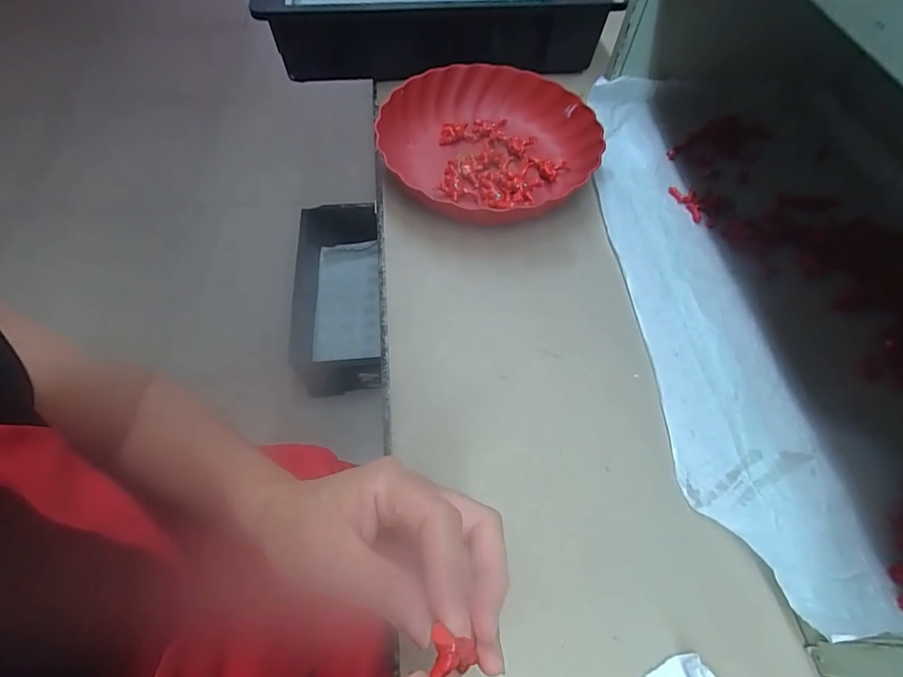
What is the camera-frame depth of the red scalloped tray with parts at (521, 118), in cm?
50.0
